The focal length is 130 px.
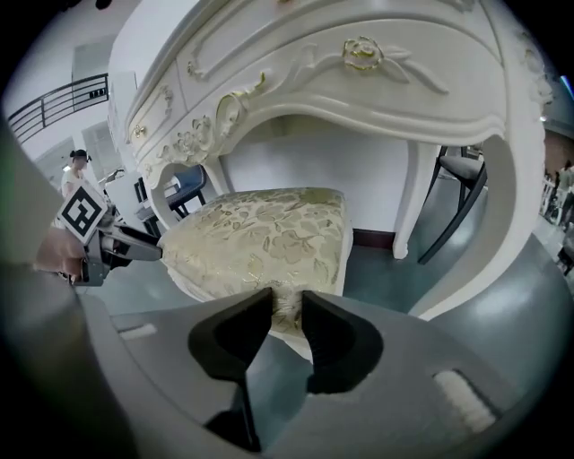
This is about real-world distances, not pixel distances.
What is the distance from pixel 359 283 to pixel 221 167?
926mm

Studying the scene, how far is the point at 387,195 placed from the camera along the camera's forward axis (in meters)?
0.47

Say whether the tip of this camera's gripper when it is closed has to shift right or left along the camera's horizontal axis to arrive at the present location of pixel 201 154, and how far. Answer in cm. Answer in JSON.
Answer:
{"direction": "left", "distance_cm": 12.9}

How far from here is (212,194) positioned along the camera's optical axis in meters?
0.77

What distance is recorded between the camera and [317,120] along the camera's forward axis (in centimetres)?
41.2

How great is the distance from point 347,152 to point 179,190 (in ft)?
2.98

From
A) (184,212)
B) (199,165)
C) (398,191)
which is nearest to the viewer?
(398,191)

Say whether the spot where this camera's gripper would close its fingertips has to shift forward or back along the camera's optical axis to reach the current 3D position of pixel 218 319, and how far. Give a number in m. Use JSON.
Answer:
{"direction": "back", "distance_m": 0.048}

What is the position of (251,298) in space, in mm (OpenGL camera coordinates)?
(-25, -53, -90)

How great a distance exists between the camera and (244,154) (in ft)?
2.04

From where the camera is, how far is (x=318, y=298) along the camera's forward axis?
0.291ft

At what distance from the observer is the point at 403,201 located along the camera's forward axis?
42.5cm

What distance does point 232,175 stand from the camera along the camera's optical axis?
0.73 m

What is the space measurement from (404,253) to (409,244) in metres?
0.13

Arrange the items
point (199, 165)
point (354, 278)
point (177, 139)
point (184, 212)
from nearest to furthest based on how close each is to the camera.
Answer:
1. point (177, 139)
2. point (354, 278)
3. point (199, 165)
4. point (184, 212)

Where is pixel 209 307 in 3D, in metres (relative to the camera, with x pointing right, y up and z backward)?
(-0.047, -0.050, -0.068)

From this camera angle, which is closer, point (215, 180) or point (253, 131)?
point (253, 131)

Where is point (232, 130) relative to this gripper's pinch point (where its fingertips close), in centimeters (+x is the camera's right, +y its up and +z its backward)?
(-5.9, 16.9, -3.3)

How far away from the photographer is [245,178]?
0.71m

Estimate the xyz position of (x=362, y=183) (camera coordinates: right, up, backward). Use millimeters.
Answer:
(303, 168, -486)

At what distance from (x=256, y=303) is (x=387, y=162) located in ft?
1.87

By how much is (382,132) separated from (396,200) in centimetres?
53.9

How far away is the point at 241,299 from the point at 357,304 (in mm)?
78

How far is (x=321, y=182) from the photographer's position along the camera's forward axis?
1.835 ft

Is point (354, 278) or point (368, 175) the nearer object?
point (368, 175)

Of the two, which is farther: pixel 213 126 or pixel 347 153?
pixel 347 153

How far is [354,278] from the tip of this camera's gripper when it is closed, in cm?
53.3
